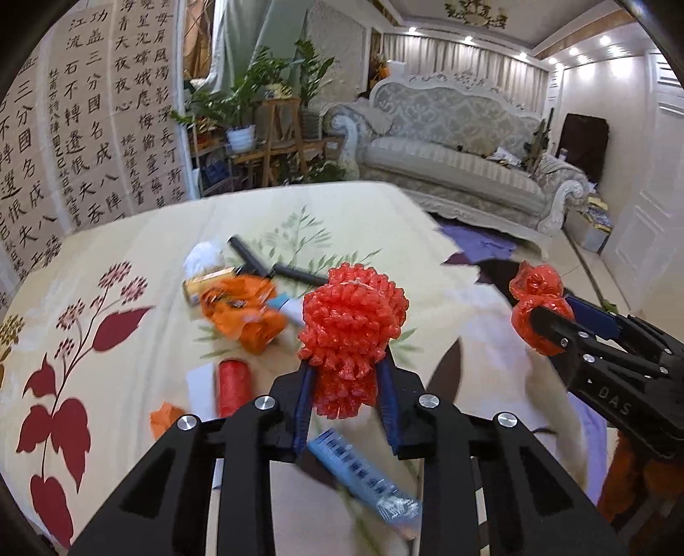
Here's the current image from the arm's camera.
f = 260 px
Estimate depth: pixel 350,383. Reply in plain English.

The range from the camera to pixel 350,383 is 4.1 inches.

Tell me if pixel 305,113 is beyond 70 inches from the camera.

No

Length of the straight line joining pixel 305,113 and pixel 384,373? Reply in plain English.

The 3D distance between pixel 305,113 and pixel 384,373 comes to 59.7 inches.

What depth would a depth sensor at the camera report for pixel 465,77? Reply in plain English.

In this image, the depth of pixel 465,77 is roughly 60.6 inches.

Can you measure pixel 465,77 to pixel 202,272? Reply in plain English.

The distance separating pixel 465,77 and pixel 202,272 is roughly 99.5 inches.

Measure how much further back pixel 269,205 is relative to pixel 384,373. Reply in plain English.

Measured from the camera, pixel 269,205 sits behind pixel 384,373 by 11.1 inches.

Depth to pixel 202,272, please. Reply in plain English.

The photo places pixel 202,272 at a depth of 8.7 inches.

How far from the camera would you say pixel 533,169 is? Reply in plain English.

Pixel 533,169 lies at roughly 56.0 inches from the camera.

